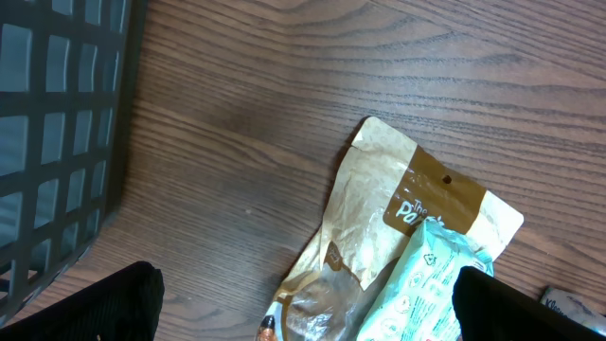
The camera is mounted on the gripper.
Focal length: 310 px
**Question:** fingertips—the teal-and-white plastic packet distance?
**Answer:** 15.5 cm.

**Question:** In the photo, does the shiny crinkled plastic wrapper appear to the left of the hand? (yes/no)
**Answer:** No.

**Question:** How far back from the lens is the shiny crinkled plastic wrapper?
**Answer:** 21.9 cm.

